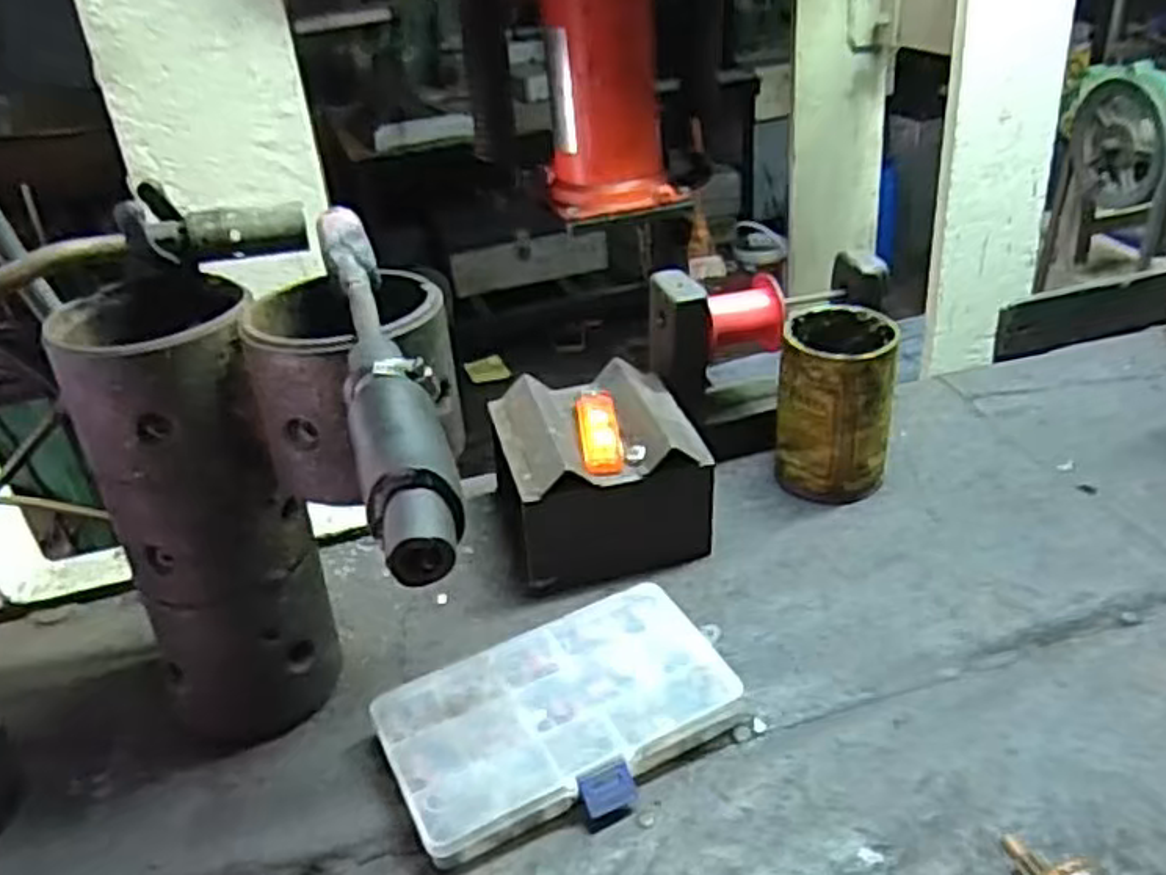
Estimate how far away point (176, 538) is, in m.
0.457
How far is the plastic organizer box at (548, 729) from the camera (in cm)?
50.5
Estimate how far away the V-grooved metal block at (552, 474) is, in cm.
63.8
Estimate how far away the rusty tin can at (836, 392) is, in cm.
66.8
